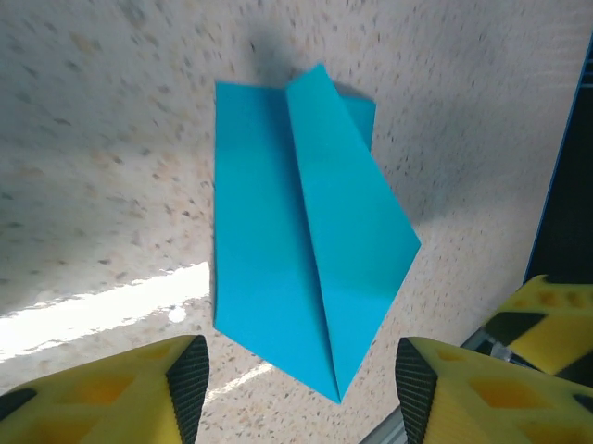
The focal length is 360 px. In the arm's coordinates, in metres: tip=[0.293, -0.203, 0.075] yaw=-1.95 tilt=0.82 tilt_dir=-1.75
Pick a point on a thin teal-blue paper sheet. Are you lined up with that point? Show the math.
Thin teal-blue paper sheet: pixel (318, 244)
Spot straight below the gripper: (178, 275)
Error right in the picture ≈ 0.061 m
Error up in the picture ≈ -0.001 m
Picture right, in the arm's axes = (cos(yaw), sin(yaw)) = (cos(-1.95), sin(-1.95)) = (-0.370, -0.929)
Picture up, in the arm's axes = (-sin(yaw), cos(yaw)) = (0.929, -0.370)
Move = error right × picture right + error up × picture up = 0.061 × (-0.370, -0.929) + (-0.001) × (0.929, -0.370) = (-0.023, -0.056) m
New position = tip + move = (0.293, -0.203) + (-0.023, -0.056) = (0.270, -0.259) m
Length of the move = √((-0.023)² + (-0.056)²) = 0.061 m
Lined up (within 0.02 m)? 0.061 ≥ 0.02, so no
